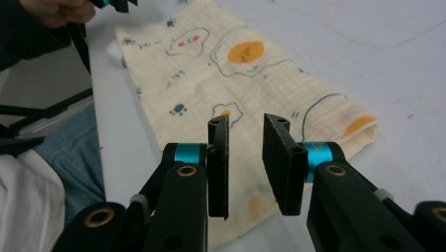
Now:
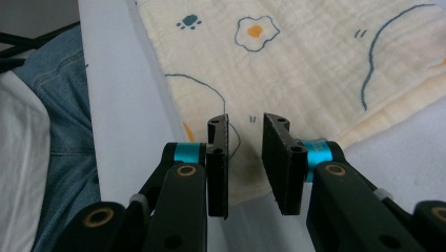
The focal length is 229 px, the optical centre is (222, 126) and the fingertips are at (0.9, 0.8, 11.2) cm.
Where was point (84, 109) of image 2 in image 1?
[94, 178]
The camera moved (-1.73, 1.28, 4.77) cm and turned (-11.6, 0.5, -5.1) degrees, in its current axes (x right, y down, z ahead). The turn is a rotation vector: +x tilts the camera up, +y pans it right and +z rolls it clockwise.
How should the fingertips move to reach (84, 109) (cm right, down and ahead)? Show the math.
In image 1: (94, 178)
Lens distortion: small
With the camera's turn undone = (94, 178) rotated by (11.6, -0.5, 5.1) degrees = (92, 120)
Shift in y = 120 - 109 = 11 px
Pixels from centre = 120 - 126 = -6 px
Depth = (focal length * move down - pixels from centre * move ahead) / shift = (229 * 1.28 - (-6) * 4.77) / 11 = (293.12 - (-28.62)) / 11 = 321.74 / 11 = 29.2 cm
Right of the camera = (x - centre x) * depth / focal length = (84 - 222) * 29.2 / 229 = -17.6 cm
Down from the camera = (y - centre y) * depth / focal length = (109 - 126) * 29.2 / 229 = -2.2 cm
From the fingertips = (right, down, depth) - fingertips = (-17.6, -2.2, 29.2) - (0.9, 0.8, 11.2) = (-18.5, -3.0, 18.0) cm
Is that point where the fingertips would close? no
